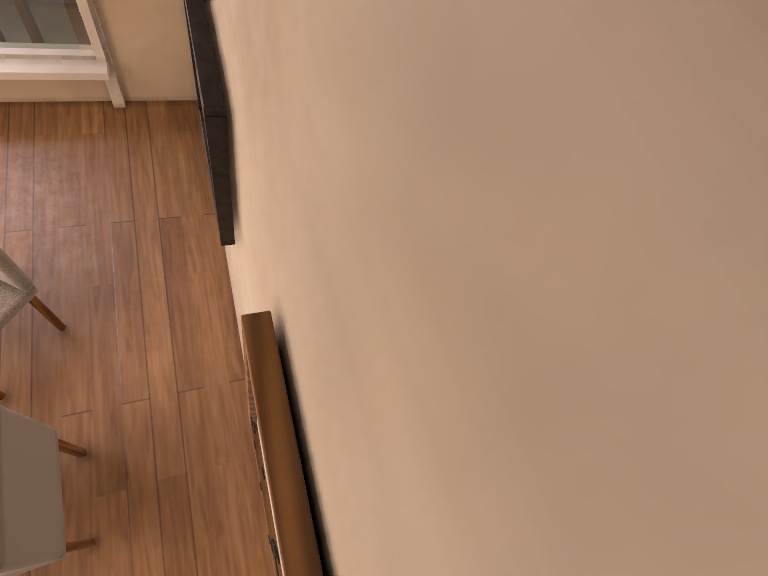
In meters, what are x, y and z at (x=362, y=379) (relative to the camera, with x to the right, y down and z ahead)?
(-0.011, 0.048, 0.240)

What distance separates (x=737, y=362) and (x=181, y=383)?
2673mm

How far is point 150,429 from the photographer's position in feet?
7.562

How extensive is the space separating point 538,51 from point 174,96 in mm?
3681

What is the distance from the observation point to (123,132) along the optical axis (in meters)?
3.010

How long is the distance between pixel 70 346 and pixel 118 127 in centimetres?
151.0

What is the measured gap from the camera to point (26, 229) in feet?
8.473

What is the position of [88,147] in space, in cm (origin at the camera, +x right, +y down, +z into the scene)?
(-187.4, -89.1, 290.0)

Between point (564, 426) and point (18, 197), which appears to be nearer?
point (564, 426)

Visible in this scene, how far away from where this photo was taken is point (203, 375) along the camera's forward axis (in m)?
2.478

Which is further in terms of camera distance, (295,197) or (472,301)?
(295,197)

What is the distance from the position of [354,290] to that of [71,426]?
8.503ft

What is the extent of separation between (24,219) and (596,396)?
3.297 meters

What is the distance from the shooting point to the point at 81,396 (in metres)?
2.293

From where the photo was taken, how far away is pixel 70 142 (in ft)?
9.461

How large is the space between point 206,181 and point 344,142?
3.088 meters

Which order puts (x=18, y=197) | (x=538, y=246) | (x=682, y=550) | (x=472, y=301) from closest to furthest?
(x=682, y=550) → (x=538, y=246) → (x=472, y=301) → (x=18, y=197)

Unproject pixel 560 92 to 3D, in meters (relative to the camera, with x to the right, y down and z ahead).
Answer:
(0.032, -0.035, 0.083)

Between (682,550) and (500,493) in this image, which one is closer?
(682,550)

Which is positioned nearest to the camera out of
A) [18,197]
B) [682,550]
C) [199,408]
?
[682,550]

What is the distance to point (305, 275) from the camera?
352 mm

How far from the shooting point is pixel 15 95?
287.3cm

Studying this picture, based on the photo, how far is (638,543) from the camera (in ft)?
0.266
